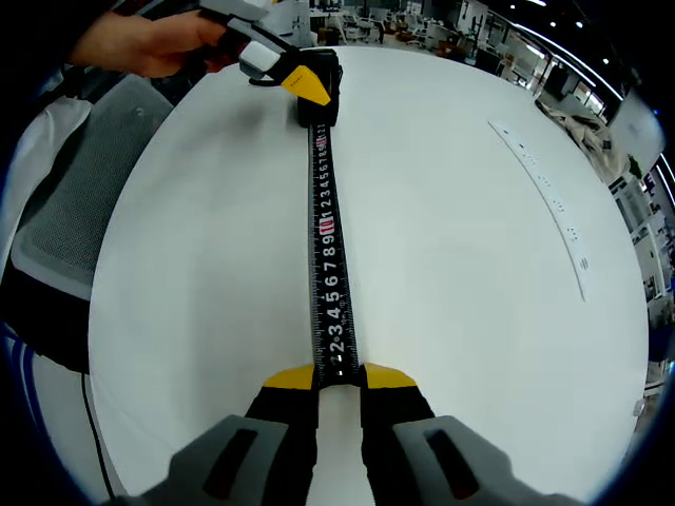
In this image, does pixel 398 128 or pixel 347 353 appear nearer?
pixel 347 353

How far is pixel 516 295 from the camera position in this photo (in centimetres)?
14.4

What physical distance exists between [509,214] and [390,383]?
20.1cm

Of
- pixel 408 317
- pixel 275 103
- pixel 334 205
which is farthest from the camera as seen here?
pixel 275 103

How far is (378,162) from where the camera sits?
0.634ft

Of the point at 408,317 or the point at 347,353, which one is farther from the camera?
the point at 408,317

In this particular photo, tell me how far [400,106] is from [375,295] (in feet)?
0.844

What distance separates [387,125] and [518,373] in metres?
0.279

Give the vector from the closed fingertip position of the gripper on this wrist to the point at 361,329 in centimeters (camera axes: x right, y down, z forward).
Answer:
(0.8, -1.8, 1.1)

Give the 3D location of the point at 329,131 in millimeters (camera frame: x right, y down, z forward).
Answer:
(-12, -130, 199)

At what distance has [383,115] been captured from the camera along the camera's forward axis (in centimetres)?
23.1

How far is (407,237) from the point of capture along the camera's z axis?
16.2 centimetres

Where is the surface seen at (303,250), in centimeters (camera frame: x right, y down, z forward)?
(-2.7, -0.7, 15.7)

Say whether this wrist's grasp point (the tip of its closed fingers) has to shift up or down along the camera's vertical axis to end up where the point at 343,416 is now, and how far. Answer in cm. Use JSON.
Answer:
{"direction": "down", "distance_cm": 3.5}

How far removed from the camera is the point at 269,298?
0.143 m

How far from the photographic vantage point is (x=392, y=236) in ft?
0.533

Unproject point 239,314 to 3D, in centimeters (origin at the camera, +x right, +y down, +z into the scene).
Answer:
(-6.9, 3.7, 13.8)

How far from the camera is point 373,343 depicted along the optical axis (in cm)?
13.3

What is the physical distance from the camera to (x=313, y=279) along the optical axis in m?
0.138

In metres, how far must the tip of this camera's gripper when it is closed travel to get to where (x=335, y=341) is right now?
0.021

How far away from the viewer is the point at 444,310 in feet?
0.462

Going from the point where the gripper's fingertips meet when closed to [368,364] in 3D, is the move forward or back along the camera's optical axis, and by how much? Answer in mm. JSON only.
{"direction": "back", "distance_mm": 20}

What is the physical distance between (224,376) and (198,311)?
2.01 inches

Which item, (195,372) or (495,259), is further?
(495,259)

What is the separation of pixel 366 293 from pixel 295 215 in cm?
8.0

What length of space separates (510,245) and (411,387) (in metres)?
0.166

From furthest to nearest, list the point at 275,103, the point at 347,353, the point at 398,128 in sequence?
the point at 275,103 → the point at 398,128 → the point at 347,353
